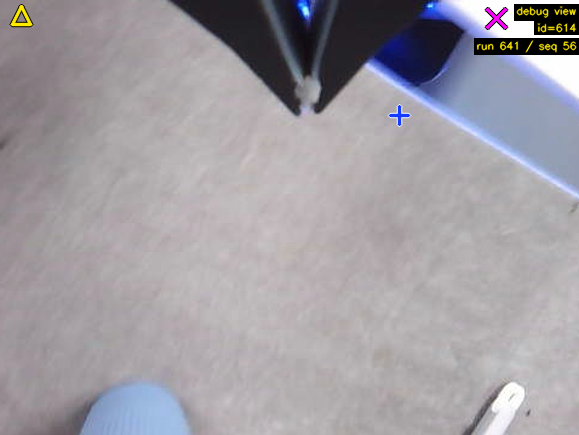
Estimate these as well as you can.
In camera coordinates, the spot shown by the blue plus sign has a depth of 32.1cm.
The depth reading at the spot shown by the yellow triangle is 26.5cm.
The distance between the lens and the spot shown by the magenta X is 32.1cm.
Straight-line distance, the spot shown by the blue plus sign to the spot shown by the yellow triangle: 20.5cm.
